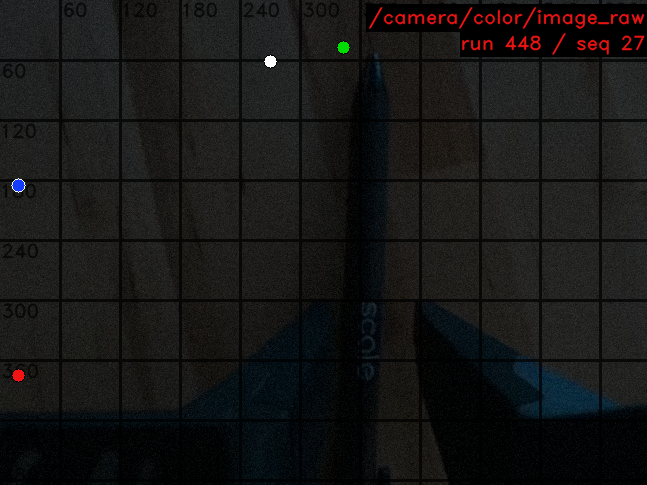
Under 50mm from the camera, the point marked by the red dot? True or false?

False

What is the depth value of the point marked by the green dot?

Roughly 115mm from the viewpoint.

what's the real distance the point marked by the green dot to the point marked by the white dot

It comes to 20mm.

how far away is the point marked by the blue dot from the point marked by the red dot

Just about 44mm.

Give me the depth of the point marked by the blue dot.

The depth is 103mm.

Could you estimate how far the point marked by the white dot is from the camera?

I'd estimate 113mm.

